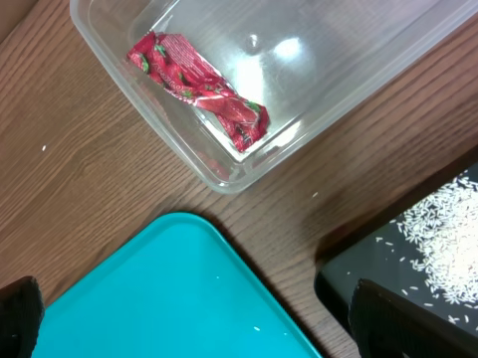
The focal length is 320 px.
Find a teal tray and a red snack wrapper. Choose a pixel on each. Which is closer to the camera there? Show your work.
Teal tray: at (173, 301), depth ≈ 35.4 cm
Red snack wrapper: at (164, 56), depth ≈ 27.6 cm
Compare the depths: 27.6 < 35.4
Closer to the camera: red snack wrapper
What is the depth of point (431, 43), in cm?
26.4
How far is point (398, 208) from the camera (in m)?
0.291
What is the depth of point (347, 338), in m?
0.319
